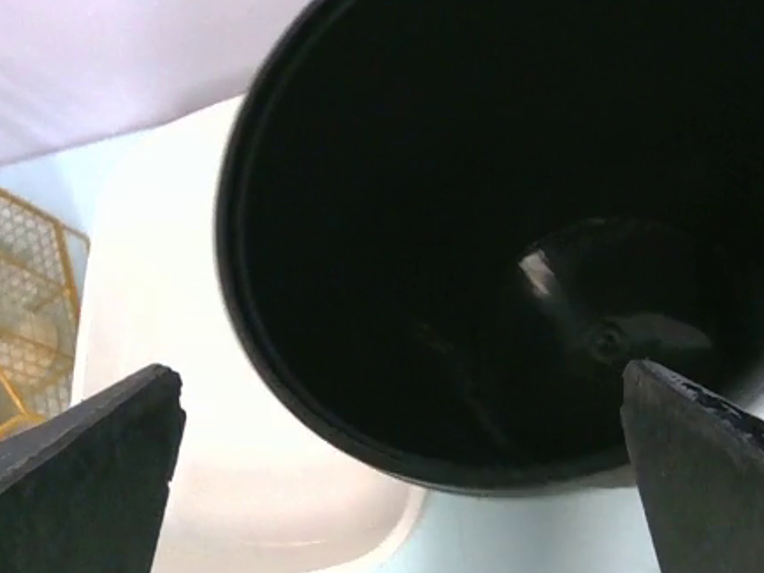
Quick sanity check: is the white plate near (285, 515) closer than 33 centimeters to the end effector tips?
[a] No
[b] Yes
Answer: a
